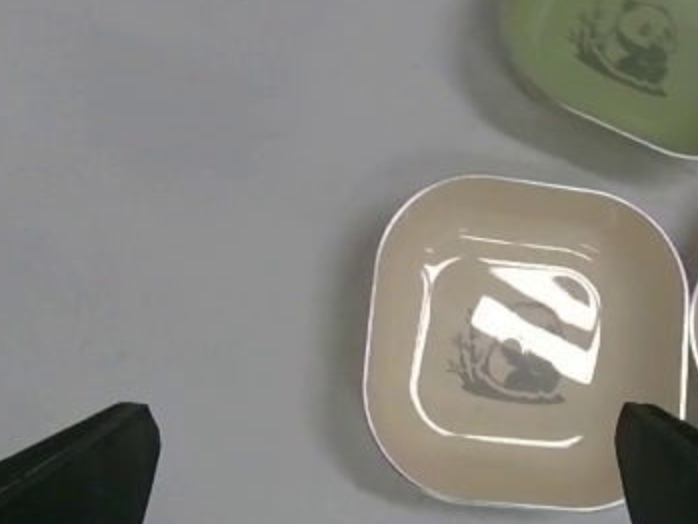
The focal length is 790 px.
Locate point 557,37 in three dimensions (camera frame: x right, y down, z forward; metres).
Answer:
(0.106, -0.113, 0.399)

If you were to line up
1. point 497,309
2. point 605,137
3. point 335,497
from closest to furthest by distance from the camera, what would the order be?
1. point 335,497
2. point 497,309
3. point 605,137

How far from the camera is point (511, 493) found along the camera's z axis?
344 millimetres

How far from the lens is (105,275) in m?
0.360

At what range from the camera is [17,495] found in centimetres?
10.1

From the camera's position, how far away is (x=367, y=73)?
391mm

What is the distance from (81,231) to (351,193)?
123mm

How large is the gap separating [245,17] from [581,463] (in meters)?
0.267

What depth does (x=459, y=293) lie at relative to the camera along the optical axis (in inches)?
14.48

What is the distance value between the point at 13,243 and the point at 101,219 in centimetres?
3.9

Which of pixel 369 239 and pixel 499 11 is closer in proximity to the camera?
pixel 369 239

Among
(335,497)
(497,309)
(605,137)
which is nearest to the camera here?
(335,497)

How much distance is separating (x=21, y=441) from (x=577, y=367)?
0.252 meters

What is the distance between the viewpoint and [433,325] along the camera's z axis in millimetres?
363

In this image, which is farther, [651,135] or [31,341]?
[651,135]

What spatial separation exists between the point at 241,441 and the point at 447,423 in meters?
0.093

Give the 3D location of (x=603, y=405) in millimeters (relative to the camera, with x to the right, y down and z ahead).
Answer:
(121, 68, 359)

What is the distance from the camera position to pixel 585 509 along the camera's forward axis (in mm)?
331

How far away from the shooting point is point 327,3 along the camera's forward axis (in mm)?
398

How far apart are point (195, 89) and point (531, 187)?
0.164m

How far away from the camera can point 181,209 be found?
369 mm

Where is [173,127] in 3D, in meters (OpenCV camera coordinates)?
(-0.081, -0.062, 0.378)
